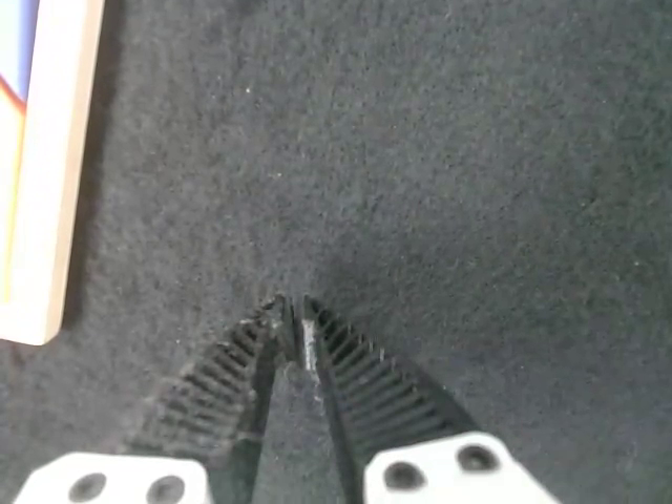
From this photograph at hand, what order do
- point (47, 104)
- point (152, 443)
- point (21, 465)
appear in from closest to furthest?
point (152, 443), point (47, 104), point (21, 465)

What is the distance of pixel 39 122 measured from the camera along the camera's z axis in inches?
4.50

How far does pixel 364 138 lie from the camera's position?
0.123 meters

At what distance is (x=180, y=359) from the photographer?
0.137 meters

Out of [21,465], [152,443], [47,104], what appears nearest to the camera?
[152,443]

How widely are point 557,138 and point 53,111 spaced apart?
12.5 centimetres

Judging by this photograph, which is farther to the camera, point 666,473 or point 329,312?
point 666,473

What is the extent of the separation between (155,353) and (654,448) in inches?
6.06

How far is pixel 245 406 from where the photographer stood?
8.8 cm

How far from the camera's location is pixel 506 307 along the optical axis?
13.5 cm

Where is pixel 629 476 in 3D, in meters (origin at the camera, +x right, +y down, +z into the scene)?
(0.094, 0.073, 0.149)

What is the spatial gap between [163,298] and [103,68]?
6.1 centimetres

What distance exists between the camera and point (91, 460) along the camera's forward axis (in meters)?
0.075

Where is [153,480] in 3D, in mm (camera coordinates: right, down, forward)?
(-26, 35, 72)

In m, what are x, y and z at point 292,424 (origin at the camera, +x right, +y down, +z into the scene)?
(-0.011, 0.054, 0.142)

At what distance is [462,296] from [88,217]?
0.341ft

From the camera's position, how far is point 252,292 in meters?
0.133

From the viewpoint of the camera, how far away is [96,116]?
0.121 meters

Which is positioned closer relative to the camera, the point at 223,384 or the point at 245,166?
the point at 223,384

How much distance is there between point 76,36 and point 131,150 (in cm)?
2.8

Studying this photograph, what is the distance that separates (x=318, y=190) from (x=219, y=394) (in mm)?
58

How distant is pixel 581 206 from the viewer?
0.128 metres

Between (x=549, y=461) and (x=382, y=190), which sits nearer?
(x=382, y=190)
